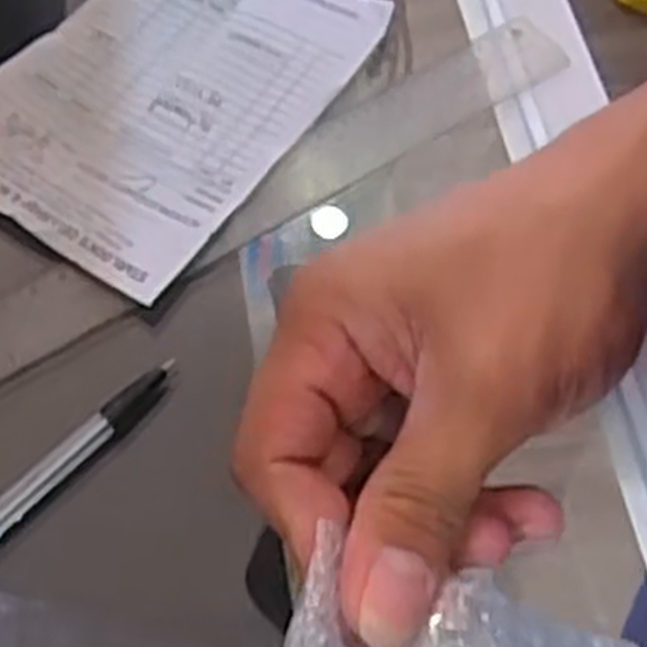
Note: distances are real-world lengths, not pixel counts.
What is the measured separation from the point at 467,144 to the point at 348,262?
0.121 metres

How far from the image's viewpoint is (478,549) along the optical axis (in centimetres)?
28.6

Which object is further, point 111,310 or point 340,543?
point 111,310

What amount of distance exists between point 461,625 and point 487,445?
0.141 ft

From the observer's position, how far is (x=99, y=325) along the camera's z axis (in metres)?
0.352

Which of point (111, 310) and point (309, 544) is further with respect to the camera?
point (111, 310)

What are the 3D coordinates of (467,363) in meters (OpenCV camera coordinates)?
(0.032, 0.008, 0.262)

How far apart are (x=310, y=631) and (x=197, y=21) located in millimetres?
239

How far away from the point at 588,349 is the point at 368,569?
0.071 m

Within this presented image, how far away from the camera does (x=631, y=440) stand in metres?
0.335

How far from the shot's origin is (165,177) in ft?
1.242

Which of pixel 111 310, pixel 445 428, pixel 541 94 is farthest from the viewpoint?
pixel 541 94

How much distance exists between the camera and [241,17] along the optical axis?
0.412 meters

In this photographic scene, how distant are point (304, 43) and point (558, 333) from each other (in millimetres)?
185

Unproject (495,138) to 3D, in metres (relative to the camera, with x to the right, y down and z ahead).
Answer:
(0.058, -0.063, 0.385)

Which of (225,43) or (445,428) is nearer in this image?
(445,428)

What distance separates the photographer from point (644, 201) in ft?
0.933

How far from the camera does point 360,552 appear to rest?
0.265 m

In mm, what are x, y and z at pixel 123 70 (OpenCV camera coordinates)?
(-73, -92, 400)

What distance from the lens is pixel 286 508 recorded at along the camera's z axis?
27.2cm

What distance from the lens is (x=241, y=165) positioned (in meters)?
0.379

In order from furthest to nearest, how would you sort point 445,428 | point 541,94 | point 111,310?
point 541,94
point 111,310
point 445,428
